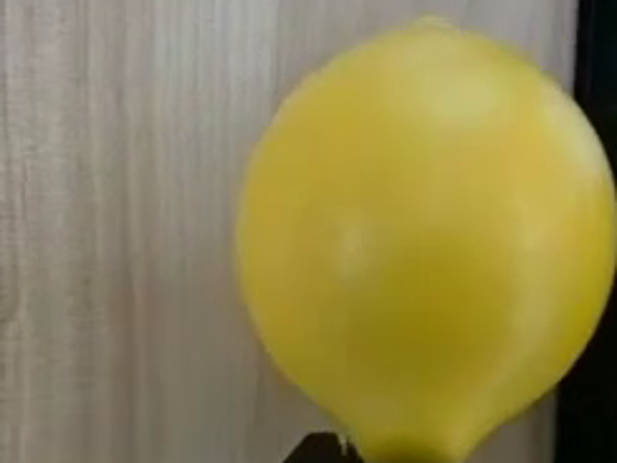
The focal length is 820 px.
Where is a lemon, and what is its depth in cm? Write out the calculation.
Position in the image: (431, 244)
Opposite edges: (283, 371), (570, 100)
Size in pixels = sqrt((570 - 283)^2 + (371 - 100)^2) = 395 px
Real size: about 4.5 cm
Distance from the camera = focal length * real size / size in pixels = 820 * 4.5 / 395 = 9.3 cm
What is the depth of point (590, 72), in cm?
12.9
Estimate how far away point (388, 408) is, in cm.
9.0
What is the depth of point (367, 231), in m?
0.09
